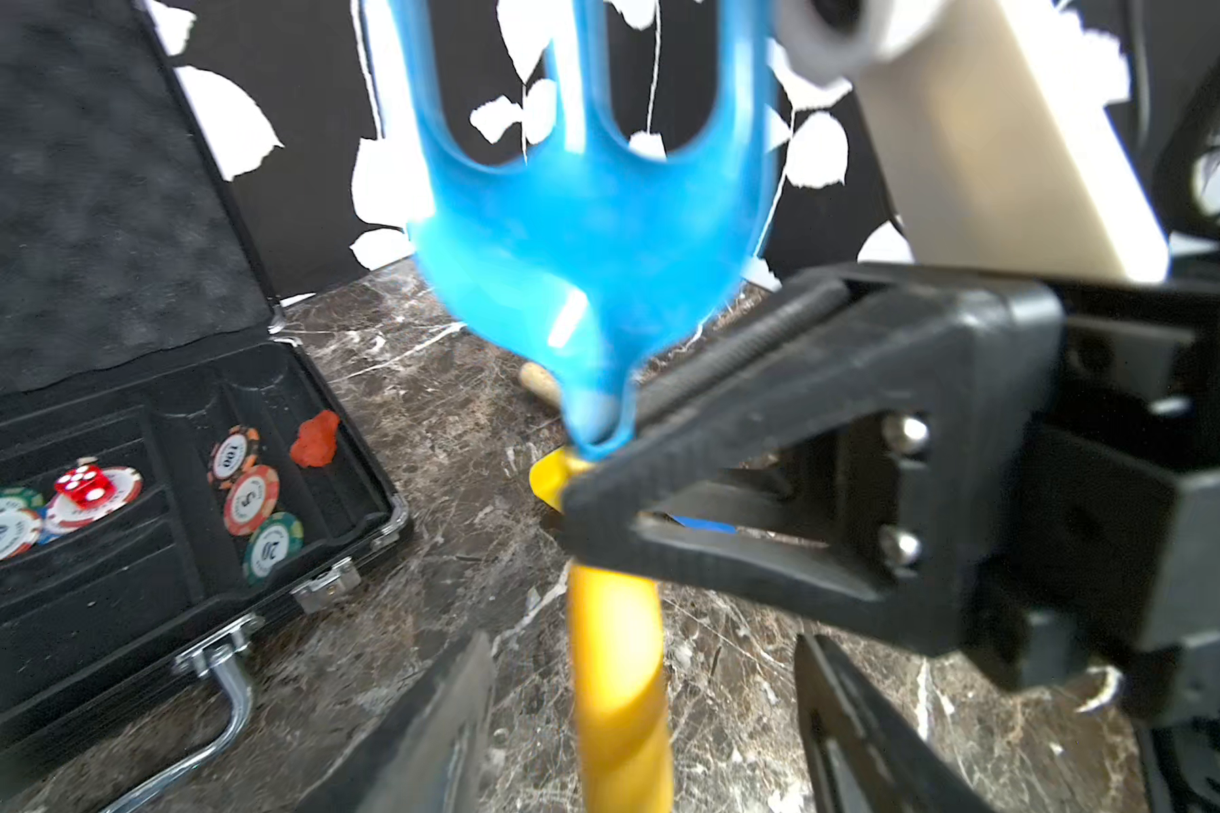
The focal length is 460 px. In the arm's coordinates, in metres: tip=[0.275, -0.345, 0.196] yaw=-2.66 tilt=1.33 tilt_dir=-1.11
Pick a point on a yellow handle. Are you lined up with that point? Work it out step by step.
Yellow handle: at (617, 672)
Where the gripper would land if lowered straight down: (639, 660)
Gap right in the picture: about -0.004 m
Gap up in the picture: about -0.001 m
Picture right, in the arm's axes = (cos(yaw), sin(yaw)) = (cos(-2.66), sin(-2.66)) = (-0.886, -0.463)
Picture up, in the arm's axes = (-sin(yaw), cos(yaw)) = (0.463, -0.886)
Move = gap right * picture right + gap up * picture up = -0.004 * (-0.886, -0.463) + (-0.001) * (0.463, -0.886) = (0.003, 0.003) m
Goal = tip + move = (0.275, -0.345) + (0.003, 0.003) = (0.278, -0.342) m
Distance to move = sqrt(0.003^2 + 0.003^2) = 0.004 m
Lined up (within 0.02 m)? 0.004 < 0.02, so yes
